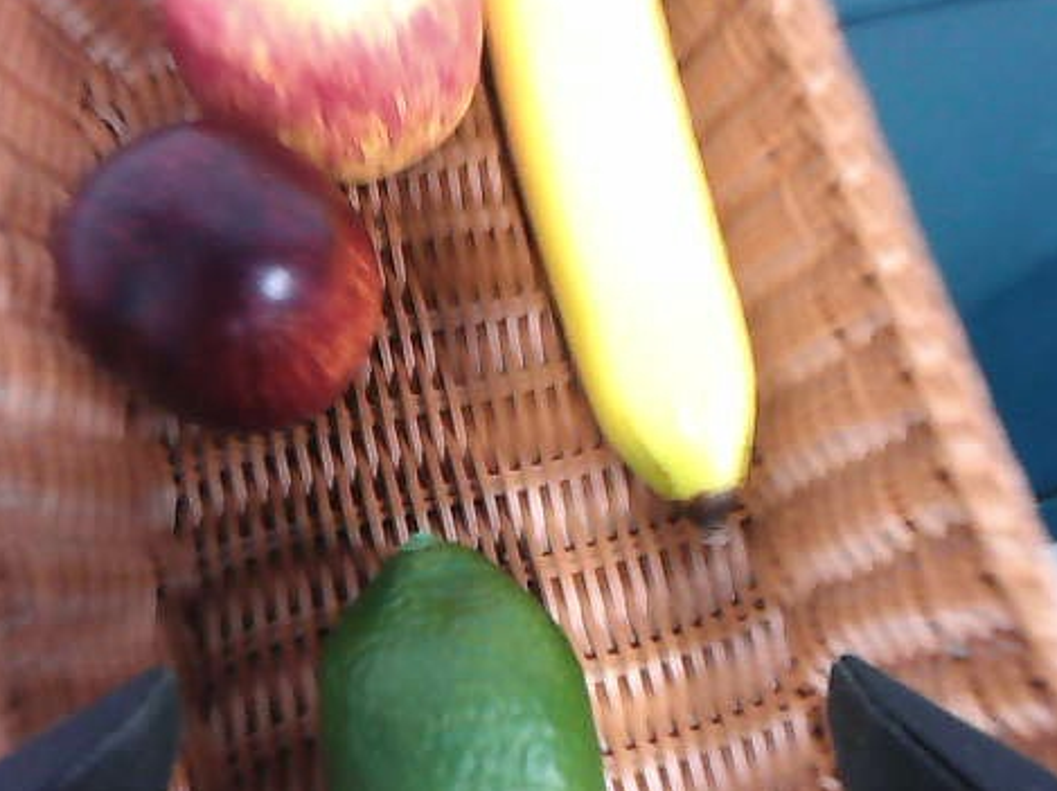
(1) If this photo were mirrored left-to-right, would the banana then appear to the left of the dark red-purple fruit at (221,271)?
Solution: yes
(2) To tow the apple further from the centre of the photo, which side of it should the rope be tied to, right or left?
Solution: left
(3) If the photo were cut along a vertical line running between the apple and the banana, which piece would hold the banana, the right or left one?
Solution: right
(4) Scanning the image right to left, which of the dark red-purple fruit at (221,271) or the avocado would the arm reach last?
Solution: the dark red-purple fruit
